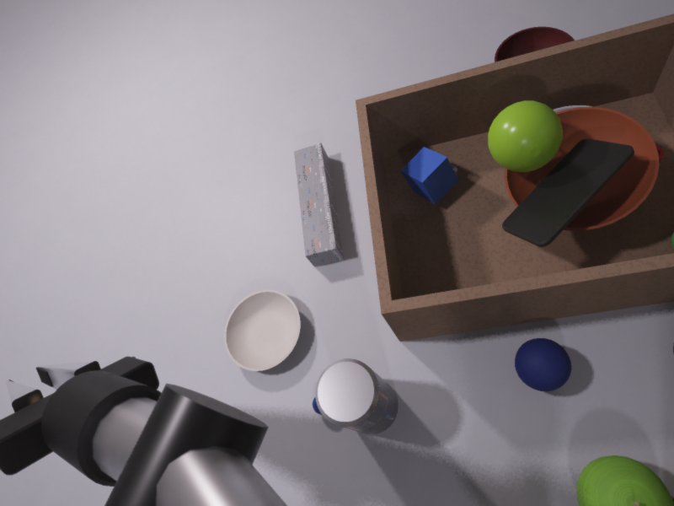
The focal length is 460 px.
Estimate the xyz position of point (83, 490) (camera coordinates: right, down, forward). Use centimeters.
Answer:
(-34.4, 32.2, 62.4)

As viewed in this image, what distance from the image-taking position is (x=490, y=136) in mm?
527

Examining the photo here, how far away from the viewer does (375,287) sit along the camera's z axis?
0.626 m

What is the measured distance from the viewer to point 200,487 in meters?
0.206

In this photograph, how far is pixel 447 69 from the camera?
0.746 meters

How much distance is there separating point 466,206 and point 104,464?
51.6 cm

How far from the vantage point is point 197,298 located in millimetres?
701

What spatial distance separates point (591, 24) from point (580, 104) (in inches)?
6.57

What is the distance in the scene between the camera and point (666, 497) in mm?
402

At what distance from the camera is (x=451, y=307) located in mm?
478

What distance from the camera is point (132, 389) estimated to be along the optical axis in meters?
0.305

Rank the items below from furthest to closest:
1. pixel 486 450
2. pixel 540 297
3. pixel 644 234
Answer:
pixel 644 234, pixel 486 450, pixel 540 297

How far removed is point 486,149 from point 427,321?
0.291m

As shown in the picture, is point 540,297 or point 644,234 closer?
point 540,297

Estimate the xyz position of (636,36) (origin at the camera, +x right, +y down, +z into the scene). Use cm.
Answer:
(35.1, -25.4, 53.9)

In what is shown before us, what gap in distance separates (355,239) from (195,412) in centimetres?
45.3

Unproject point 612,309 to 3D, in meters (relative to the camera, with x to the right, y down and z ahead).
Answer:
(0.317, 0.065, 0.528)

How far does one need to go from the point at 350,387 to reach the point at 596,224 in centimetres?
32.2

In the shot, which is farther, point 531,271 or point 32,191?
point 32,191

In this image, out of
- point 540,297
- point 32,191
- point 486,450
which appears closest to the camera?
point 540,297

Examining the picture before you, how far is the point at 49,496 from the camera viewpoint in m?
0.635

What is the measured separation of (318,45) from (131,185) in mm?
431
